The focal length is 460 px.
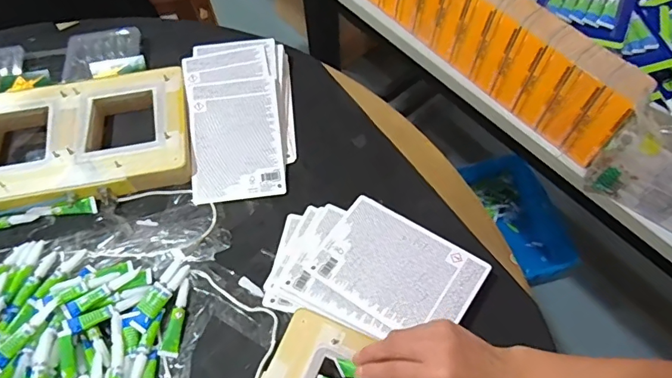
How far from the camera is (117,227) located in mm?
560

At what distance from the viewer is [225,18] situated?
2.015 m

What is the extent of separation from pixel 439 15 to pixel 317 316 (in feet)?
1.427

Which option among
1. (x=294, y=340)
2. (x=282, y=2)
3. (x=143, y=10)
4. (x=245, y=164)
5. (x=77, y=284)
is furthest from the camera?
(x=282, y=2)

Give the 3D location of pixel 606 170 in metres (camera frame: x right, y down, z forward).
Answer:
(0.309, -0.021, 0.526)

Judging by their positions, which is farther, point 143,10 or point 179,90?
point 143,10

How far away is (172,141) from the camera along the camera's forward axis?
1.885 ft

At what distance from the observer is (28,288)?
20.03 inches

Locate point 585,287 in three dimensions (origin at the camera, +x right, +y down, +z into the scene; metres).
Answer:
(0.694, 0.272, 1.281)

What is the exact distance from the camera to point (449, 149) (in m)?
1.480

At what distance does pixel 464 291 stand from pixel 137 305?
13.82 inches

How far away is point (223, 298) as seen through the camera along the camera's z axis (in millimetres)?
515

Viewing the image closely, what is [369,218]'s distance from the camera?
0.538m

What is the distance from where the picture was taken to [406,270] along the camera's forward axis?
49.5 cm

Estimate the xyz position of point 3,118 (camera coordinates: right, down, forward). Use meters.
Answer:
(-0.442, -0.093, 0.612)

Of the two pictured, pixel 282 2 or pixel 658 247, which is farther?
pixel 282 2

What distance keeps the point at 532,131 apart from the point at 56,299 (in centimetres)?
59.7

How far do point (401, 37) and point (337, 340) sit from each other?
18.39 inches

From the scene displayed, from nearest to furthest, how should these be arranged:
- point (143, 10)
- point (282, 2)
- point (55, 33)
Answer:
point (55, 33) < point (143, 10) < point (282, 2)

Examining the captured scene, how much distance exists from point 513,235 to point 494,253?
90.1 centimetres

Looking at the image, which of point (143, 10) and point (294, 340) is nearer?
point (294, 340)

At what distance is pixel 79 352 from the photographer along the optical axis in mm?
473

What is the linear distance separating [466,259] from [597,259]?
0.942m
